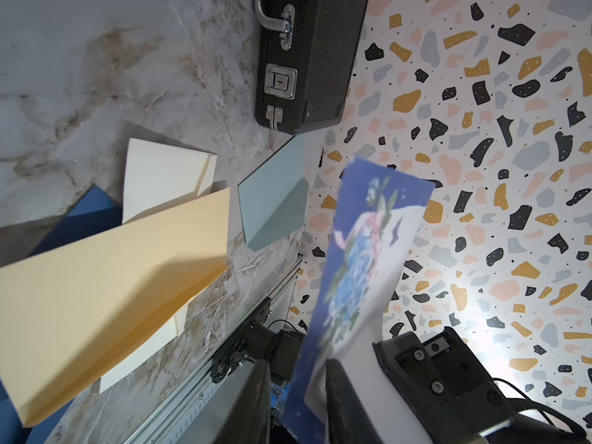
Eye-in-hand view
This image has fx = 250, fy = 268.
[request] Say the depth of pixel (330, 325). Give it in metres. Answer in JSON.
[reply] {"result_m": 0.093}
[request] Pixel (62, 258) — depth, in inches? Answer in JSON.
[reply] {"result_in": 6.3}
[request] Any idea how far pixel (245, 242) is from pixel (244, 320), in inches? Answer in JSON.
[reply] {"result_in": 7.4}
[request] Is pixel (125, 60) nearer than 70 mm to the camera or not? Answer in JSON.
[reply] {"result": false}
